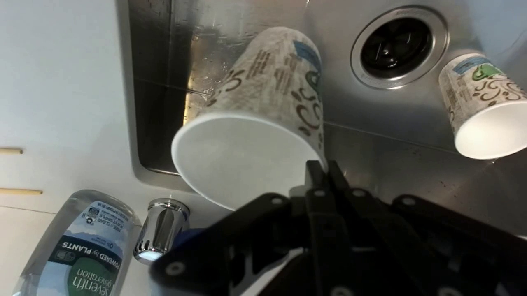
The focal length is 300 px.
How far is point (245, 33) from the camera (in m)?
0.380
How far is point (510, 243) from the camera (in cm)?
9.6
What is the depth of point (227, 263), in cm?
8.9
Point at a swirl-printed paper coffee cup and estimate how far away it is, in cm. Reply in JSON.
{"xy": [483, 98], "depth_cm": 32.0}
